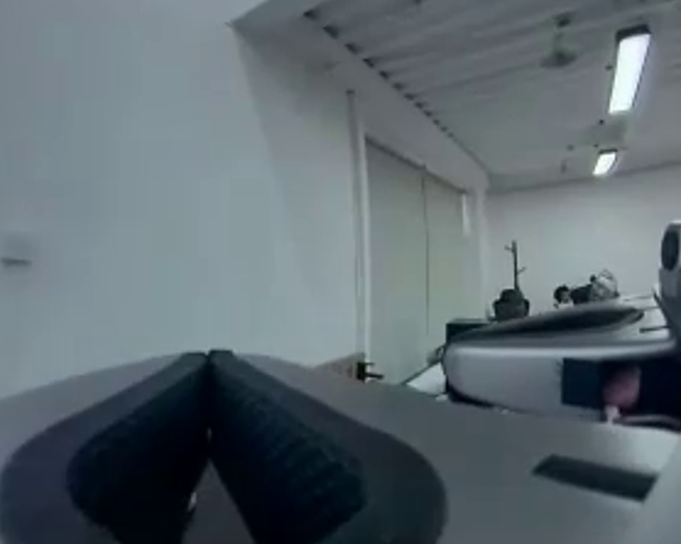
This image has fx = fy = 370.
Please tell me the depth of the spot at (447, 182) as seen from the camera. No need to be exact. Use a full sentence. Answer: The depth of the spot at (447, 182) is 16 feet.
Is the distance from the camera to the spot at (160, 246) smaller than the distance from the camera to the spot at (258, 332)? Write 1 for yes and 0 for no. Answer: 1
Could you work out the distance between the spot at (410, 123) and the spot at (344, 33)? No need to be exact. Use a full sentence. Answer: The real-world distance between the spot at (410, 123) and the spot at (344, 33) is approximately 4 feet.
What's the camera's distance to the spot at (410, 79)? No need to be exact. Use a full sentence. Answer: The depth of the spot at (410, 79) is 9 feet.
Which is farther out, the spot at (275, 265) or the spot at (344, 33)? Use a full sentence. Answer: In this photo, of the spot at (275, 265) and the spot at (344, 33), the more distant one is the spot at (344, 33).
Work out how far the spot at (410, 123) is from the camera's viewpoint. No need to be exact. Use a full sentence. Answer: Relative to the camera, the spot at (410, 123) sits at a depth of 11 feet.
Could you tell me how far apart the spot at (160, 246) and the spot at (410, 79) really are? No need to be exact. Use a full sentence. Answer: The spot at (160, 246) and the spot at (410, 79) sit about 8 feet from each other.
